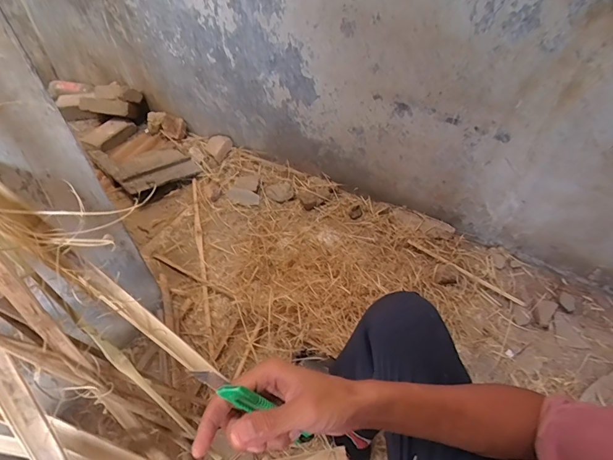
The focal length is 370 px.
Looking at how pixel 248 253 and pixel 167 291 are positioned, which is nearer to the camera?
pixel 167 291

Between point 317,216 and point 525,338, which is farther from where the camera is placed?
point 317,216

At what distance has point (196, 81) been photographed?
4.603ft

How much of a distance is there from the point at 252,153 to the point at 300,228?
41.2 cm

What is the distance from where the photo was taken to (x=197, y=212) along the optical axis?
1307 mm

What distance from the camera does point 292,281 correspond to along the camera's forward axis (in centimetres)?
108.4

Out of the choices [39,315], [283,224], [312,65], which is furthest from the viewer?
[283,224]

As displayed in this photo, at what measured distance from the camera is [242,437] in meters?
0.28

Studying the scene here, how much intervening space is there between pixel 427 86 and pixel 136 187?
39.19 inches

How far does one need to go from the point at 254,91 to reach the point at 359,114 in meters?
0.40

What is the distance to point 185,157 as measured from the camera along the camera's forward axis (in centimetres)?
147.0

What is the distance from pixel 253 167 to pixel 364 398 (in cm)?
119.9

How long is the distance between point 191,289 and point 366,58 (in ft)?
2.71

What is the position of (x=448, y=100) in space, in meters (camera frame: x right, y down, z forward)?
(0.375, -0.341, 0.979)

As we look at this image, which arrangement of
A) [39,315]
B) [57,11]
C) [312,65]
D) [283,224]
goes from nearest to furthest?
[39,315] < [312,65] < [283,224] < [57,11]

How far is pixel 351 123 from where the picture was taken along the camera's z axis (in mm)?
1174

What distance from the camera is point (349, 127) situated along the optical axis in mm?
1186

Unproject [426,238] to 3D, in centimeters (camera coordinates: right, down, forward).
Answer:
(38.8, 2.7, 119.8)

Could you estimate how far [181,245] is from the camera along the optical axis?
1219mm

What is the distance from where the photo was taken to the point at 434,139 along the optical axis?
108.3 cm

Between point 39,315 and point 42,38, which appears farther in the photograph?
point 42,38

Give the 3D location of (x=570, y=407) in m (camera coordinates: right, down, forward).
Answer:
(0.279, 0.188, 0.393)

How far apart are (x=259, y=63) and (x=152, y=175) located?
55.6 centimetres
